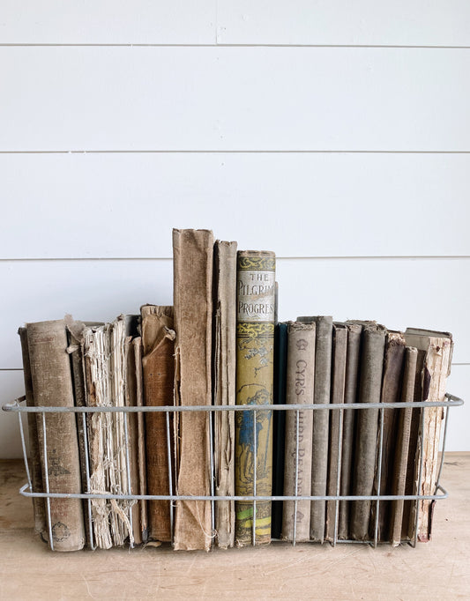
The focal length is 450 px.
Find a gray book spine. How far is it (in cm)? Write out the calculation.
Pixel: (366, 427)
Opposite edges: (359, 538), (373, 323)
Apparent size = sqrt((373 - 359)**2 + (538 - 323)**2) = 215 px
Real size ~ 18.7 cm
Distance = focal length * real size / apparent size = 450 * 18.7 / 215 = 39.1 cm
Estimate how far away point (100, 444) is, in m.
0.378
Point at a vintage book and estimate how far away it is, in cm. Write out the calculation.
Pixel: (194, 385)
Opposite edges: (191, 549), (194, 232)
Apparent size = sqrt((194 - 191)**2 + (549 - 232)**2) = 317 px
Real size ~ 26.5 cm
Distance = focal length * real size / apparent size = 450 * 26.5 / 317 = 37.6 cm
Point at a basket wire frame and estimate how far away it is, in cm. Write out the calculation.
Pixel: (213, 499)
Opposite edges: (23, 456), (443, 463)
Apparent size = sqrt((443 - 23)**2 + (463 - 456)**2) = 420 px
Real size ~ 35.3 cm
Distance = focal length * real size / apparent size = 450 * 35.3 / 420 = 37.8 cm
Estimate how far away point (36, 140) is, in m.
0.524
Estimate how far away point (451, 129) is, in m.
0.543
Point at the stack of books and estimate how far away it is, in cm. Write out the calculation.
Pixel: (231, 417)
Opposite edges: (30, 413), (439, 420)
Apparent size = sqrt((439 - 30)**2 + (420 - 413)**2) = 409 px
Real size ~ 35.0 cm
Distance = focal length * real size / apparent size = 450 * 35.0 / 409 = 38.5 cm
